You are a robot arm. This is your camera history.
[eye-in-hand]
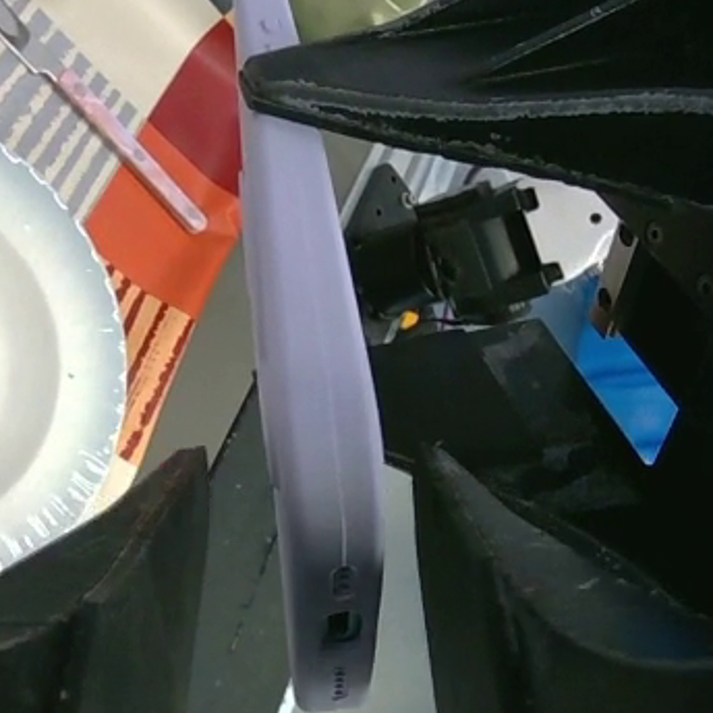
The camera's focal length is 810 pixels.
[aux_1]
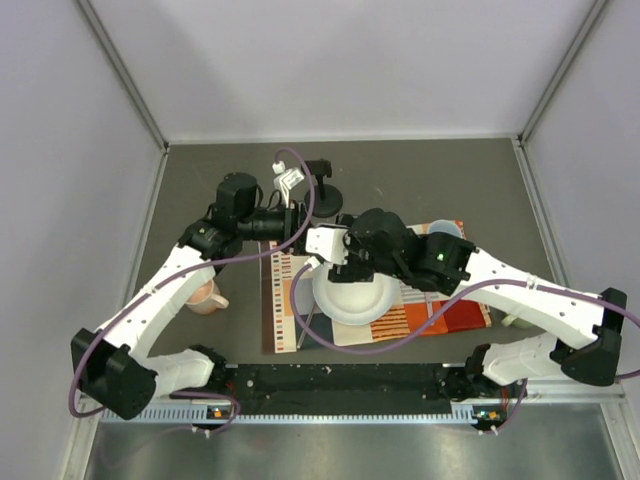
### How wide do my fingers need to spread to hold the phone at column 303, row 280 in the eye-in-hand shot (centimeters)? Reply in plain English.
Looks like 1.4 cm.

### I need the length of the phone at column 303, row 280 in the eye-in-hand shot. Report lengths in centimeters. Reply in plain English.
Approximately 9.4 cm.

